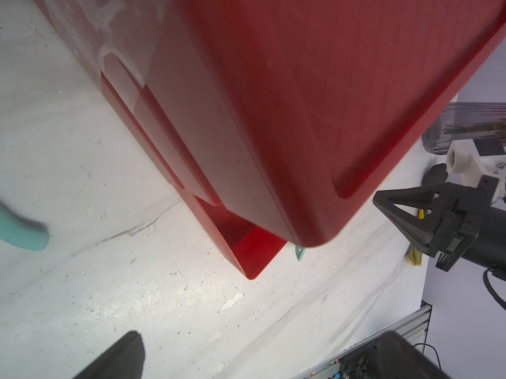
**how far ahead along the gripper direction is the handle at pixel (33, 238)**
10.6 cm

**On which side, left or right, of the fingers is the handle at pixel (33, 238)?**
Left

